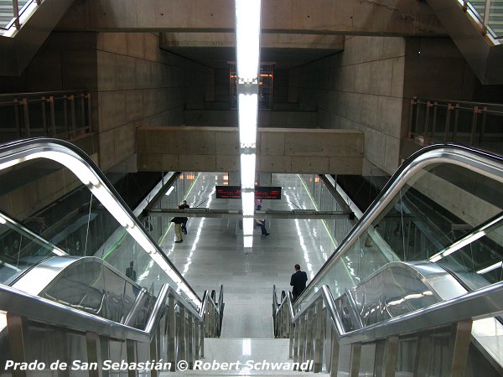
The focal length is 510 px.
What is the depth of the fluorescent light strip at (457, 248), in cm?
296.5
